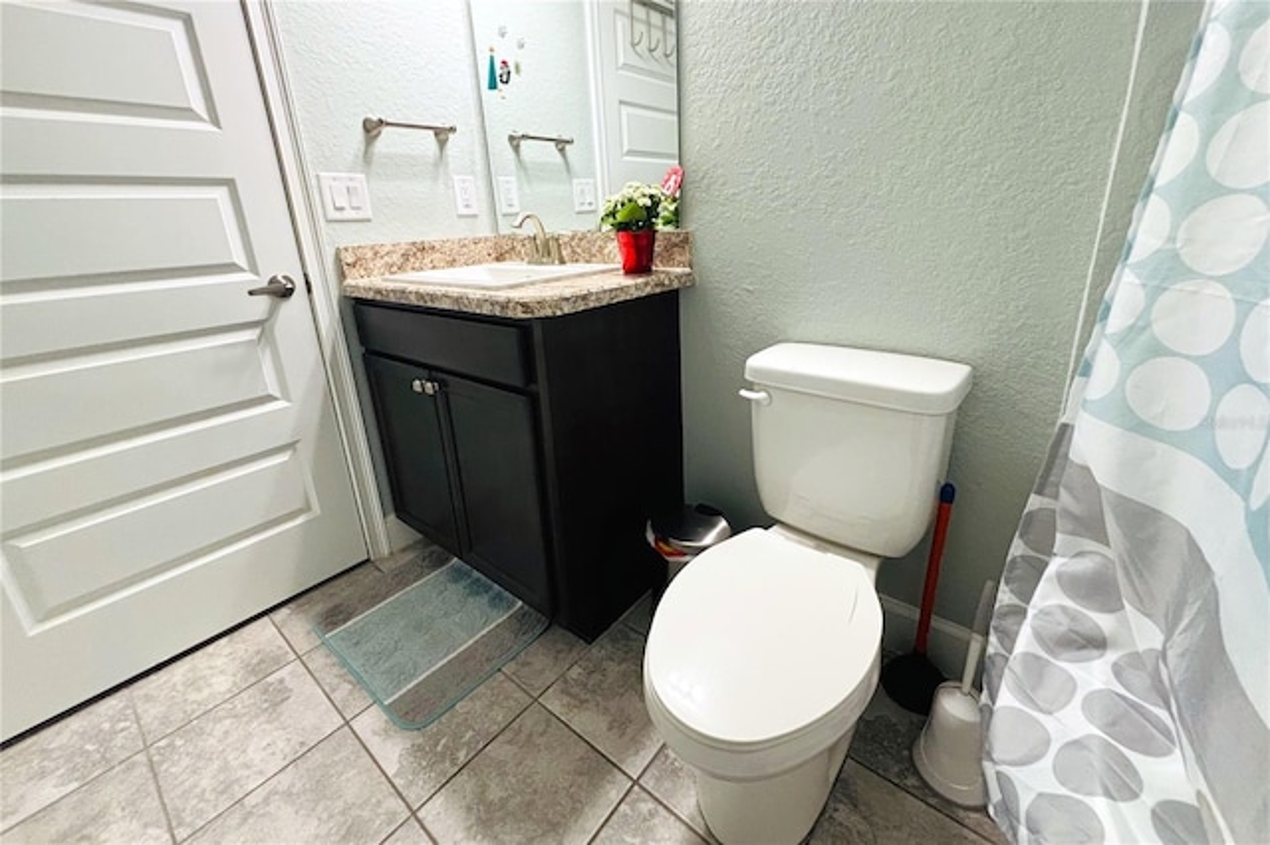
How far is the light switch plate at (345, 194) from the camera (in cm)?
148.6
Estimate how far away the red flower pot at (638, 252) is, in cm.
132.2
